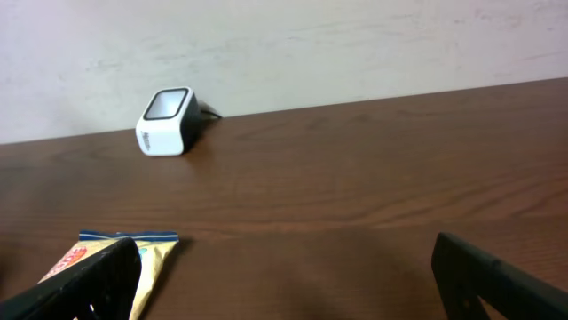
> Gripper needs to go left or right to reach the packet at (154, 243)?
The side of the gripper that the packet at (154, 243) is on is the left.
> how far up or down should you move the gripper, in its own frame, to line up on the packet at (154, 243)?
The TCP, moving up or down in the gripper frame to center on the packet at (154, 243), needs to go 0.135 meters down.
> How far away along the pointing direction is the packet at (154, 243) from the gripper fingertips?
In the gripper's forward direction, the gap from the tips to the packet at (154, 243) measures 0.165 meters.
